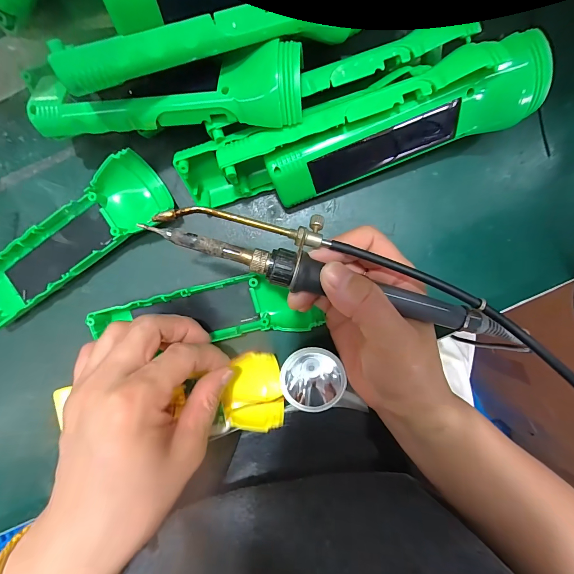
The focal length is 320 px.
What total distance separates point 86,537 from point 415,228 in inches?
10.30

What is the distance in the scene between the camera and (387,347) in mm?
162

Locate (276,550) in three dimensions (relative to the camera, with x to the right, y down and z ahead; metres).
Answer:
(-0.006, 0.162, 0.196)

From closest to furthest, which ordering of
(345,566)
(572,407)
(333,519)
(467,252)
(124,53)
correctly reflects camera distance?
(124,53) < (345,566) < (333,519) < (467,252) < (572,407)

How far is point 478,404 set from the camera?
3.154 ft

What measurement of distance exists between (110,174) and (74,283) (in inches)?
3.44

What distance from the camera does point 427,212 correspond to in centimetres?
23.9

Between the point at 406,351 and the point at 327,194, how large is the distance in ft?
0.425

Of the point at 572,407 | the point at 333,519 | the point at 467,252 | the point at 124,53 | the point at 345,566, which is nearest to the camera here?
the point at 124,53

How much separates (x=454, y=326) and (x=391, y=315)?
47 millimetres

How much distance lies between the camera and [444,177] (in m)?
0.234

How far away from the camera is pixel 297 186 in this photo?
8.25 inches

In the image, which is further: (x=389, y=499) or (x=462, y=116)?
(x=389, y=499)

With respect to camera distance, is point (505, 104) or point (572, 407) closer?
point (505, 104)

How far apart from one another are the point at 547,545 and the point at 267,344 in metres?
0.216

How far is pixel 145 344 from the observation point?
180 mm

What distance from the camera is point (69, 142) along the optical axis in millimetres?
241

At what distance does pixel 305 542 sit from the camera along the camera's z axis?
197 mm

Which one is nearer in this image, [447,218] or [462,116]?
[462,116]

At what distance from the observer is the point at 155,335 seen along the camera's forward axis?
18.6cm

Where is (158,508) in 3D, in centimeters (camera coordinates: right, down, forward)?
(-6.2, 10.7, 15.5)

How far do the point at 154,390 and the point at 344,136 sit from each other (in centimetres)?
17.7

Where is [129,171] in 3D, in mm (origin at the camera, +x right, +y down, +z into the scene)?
(-112, -82, 227)
